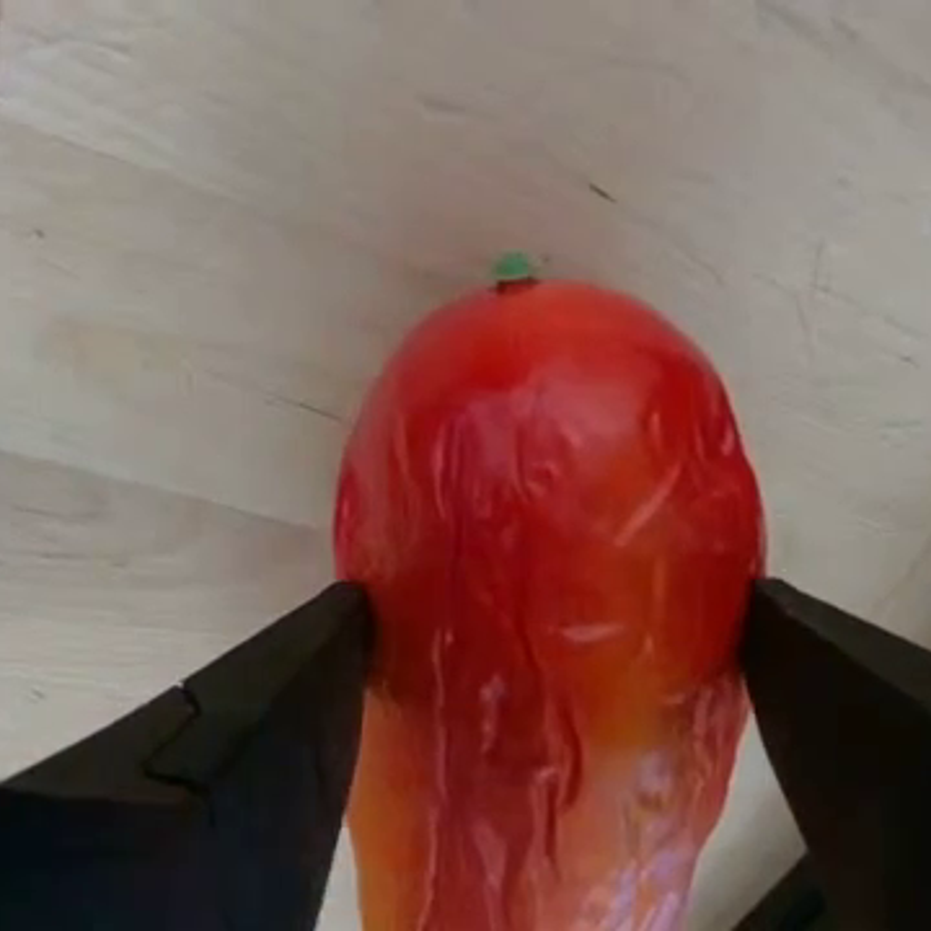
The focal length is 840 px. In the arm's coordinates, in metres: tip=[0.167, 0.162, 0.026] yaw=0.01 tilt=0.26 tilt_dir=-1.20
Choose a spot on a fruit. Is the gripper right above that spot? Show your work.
Fruit: pixel (549, 531)
Spot straight below the gripper: (548, 610)
Error right in the picture ≈ -0.003 m
Error up in the picture ≈ 0.022 m
Picture right, in the arm's axes = (cos(yaw), sin(yaw)) = (cos(0.01), sin(0.01)) = (1.000, 0.010)
Picture up, in the arm's axes = (-sin(yaw), cos(yaw)) = (-0.010, 1.000)
Move = error right × picture right + error up × picture up = -0.003 × (1.000, 0.010) + 0.022 × (-0.010, 1.000) = (-0.003, 0.022) m
New position = tip + move = (0.167, 0.162) + (-0.003, 0.022) = (0.164, 0.184) m
Length of the move = √((-0.003)² + 0.022²) = 0.022 m
Lined up (within 0.02 m)? 0.022 ≥ 0.02, so no
